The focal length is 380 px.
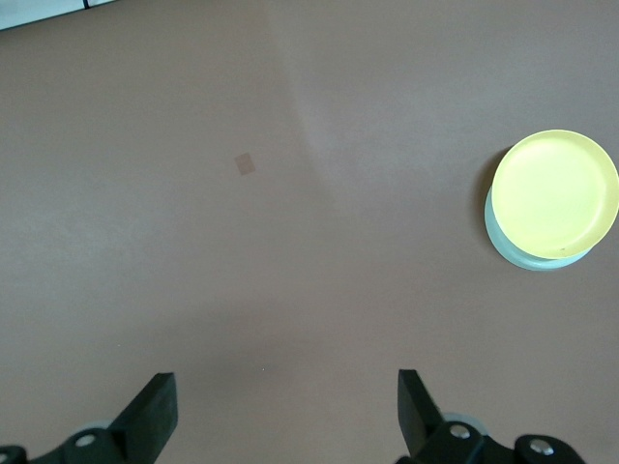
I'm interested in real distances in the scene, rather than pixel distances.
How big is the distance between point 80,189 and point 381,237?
46.6 cm

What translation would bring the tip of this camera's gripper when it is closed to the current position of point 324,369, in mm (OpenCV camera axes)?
(29, 146, 418)

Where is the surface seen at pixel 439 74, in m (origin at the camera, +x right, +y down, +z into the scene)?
(0.190, -0.242, 0.558)

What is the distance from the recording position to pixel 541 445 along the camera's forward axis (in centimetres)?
9.4

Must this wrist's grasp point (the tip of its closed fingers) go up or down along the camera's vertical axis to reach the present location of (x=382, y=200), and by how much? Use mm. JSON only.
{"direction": "up", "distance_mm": 116}

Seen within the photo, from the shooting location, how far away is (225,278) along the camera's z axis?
57.6 centimetres

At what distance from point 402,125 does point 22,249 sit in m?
0.614

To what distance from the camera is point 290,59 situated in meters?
0.558

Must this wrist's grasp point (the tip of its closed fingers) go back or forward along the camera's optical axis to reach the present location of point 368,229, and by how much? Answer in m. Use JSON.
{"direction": "forward", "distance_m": 0.407}

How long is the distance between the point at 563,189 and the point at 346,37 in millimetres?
389

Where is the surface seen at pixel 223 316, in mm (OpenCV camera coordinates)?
(-137, 124, 579)

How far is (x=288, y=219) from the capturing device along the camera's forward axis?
571mm

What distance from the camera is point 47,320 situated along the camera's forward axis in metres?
0.581

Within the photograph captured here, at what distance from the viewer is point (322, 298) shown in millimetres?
576

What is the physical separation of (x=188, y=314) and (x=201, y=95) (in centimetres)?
33.5

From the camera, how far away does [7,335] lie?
58.2 centimetres

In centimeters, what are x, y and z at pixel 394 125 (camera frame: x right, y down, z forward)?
(12.3, -16.7, 56.3)

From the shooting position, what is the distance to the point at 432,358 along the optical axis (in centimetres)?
58.0

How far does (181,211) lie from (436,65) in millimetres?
443

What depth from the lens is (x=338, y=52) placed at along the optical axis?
557 mm

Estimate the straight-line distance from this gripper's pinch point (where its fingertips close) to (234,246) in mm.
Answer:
426

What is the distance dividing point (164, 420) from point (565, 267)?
622 mm
